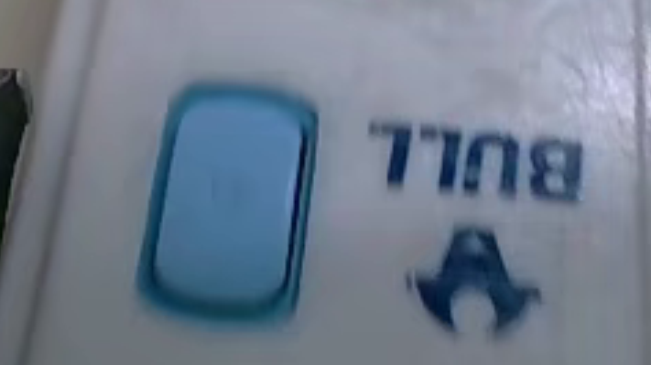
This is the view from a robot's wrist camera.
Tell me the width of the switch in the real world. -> Approximately 12 mm
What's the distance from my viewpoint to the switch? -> Approximately 85 mm
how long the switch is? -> Approximately 18 mm
